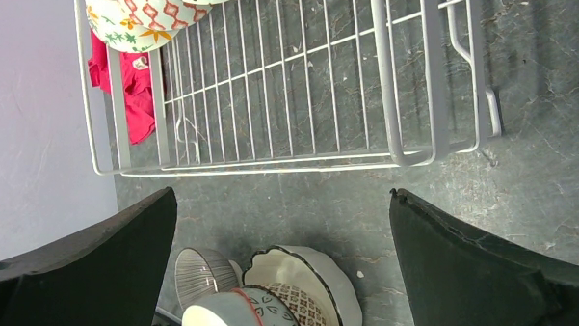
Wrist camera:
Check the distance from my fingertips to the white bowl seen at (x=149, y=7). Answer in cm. 29.0
